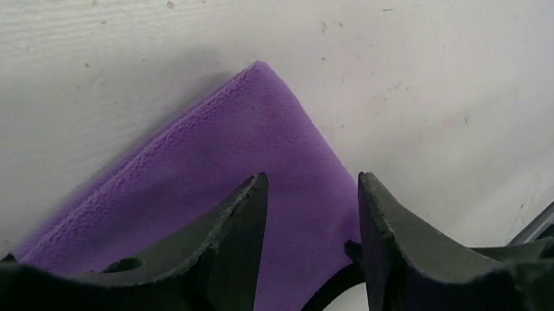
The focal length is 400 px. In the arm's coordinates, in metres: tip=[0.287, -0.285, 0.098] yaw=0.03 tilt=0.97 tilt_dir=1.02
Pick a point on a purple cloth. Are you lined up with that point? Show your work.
Purple cloth: at (252, 128)
Where the gripper would land, going straight down: (232, 151)
Offset right in the picture ≈ 0.008 m
Offset up in the picture ≈ 0.011 m
Picture right, in the arm's axes = (cos(yaw), sin(yaw)) = (cos(0.03), sin(0.03)) = (1.000, 0.030)
Picture up, in the arm's axes = (-sin(yaw), cos(yaw)) = (-0.030, 1.000)
Move = offset right · picture right + offset up · picture up = 0.008 · (1.000, 0.030) + 0.011 · (-0.030, 1.000) = (0.008, 0.011) m
Goal = tip + move = (0.287, -0.285) + (0.008, 0.011) = (0.295, -0.274) m
Distance to move = √(0.008² + 0.011²) = 0.014 m
Lined up (within 0.02 m)? 0.014 < 0.02, so yes
